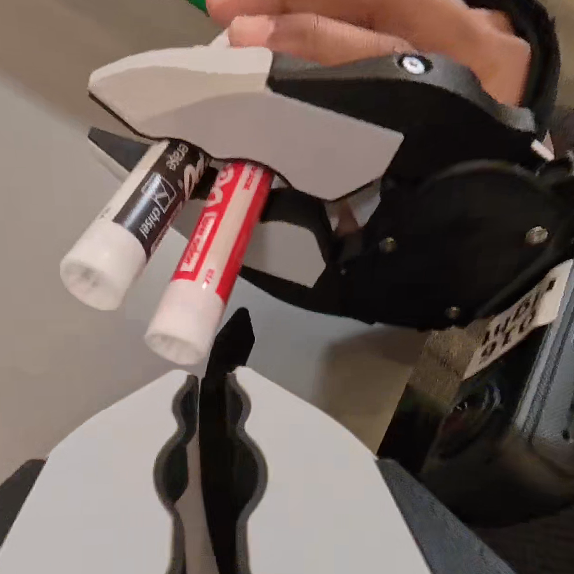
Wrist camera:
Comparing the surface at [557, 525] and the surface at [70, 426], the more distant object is the surface at [557, 525].
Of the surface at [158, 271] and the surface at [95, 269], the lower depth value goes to the surface at [95, 269].
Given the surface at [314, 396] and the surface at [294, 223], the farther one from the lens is the surface at [314, 396].
